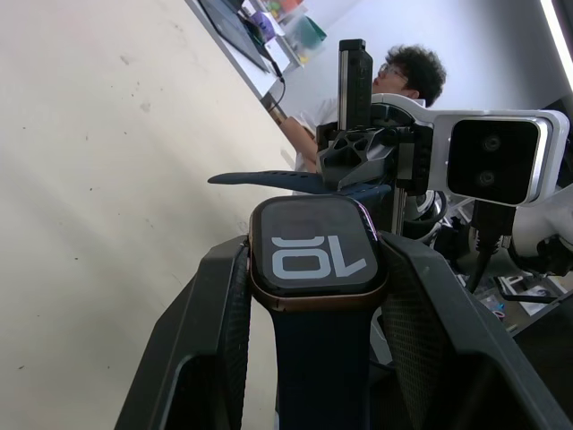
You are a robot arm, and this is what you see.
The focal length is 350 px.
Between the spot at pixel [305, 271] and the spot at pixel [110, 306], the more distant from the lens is the spot at pixel [110, 306].
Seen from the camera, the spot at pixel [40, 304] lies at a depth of 5.1 in.
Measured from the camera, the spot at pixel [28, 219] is 5.6 in away.
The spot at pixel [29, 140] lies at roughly 6.4 in from the camera.
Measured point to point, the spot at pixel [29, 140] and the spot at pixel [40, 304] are 3.2 in apart.
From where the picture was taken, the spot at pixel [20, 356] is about 4.6 in away.
